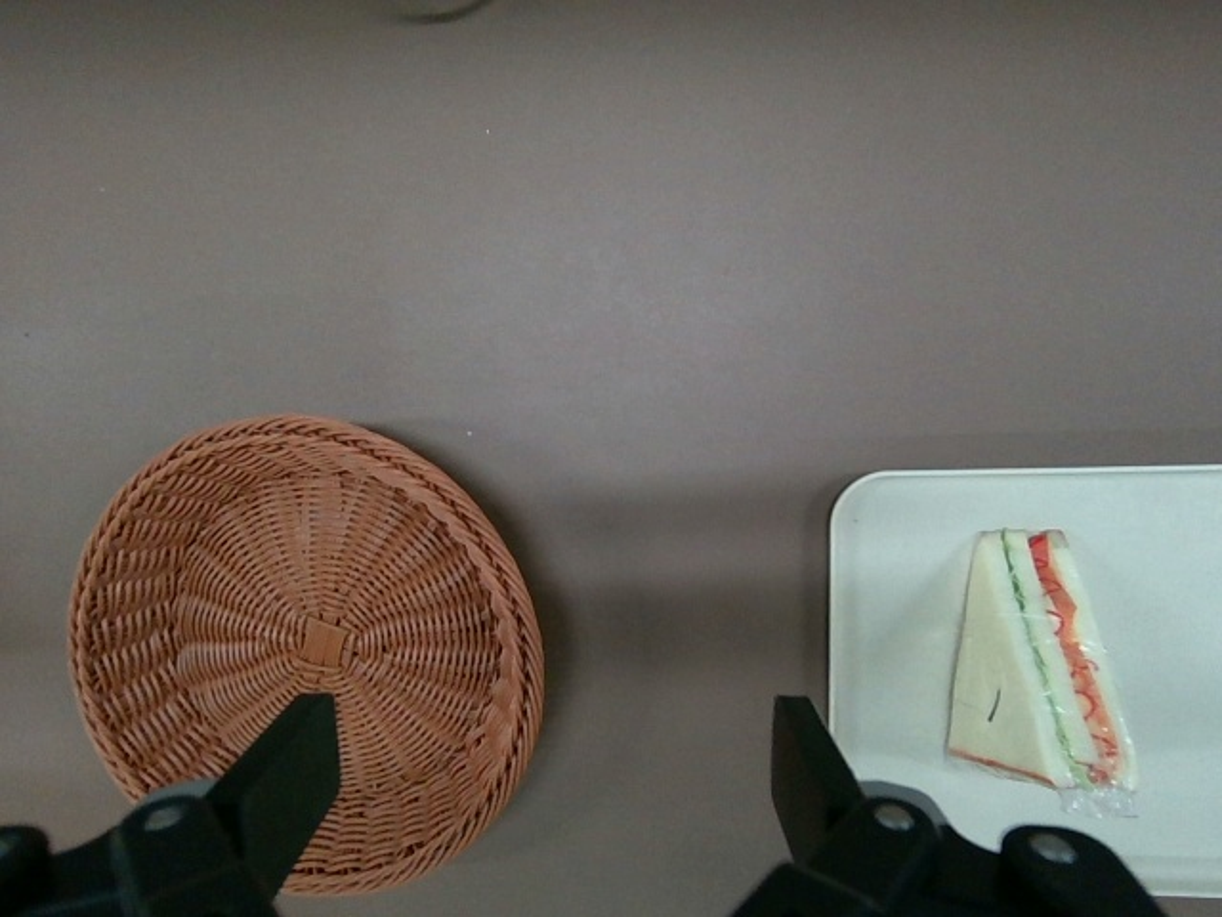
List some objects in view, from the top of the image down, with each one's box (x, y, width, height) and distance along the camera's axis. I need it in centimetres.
brown wicker basket: [71, 416, 471, 478], 47.1 cm
white tray: [829, 466, 393, 432], 43.6 cm
wrapped sandwich: [949, 529, 187, 285], 37.5 cm

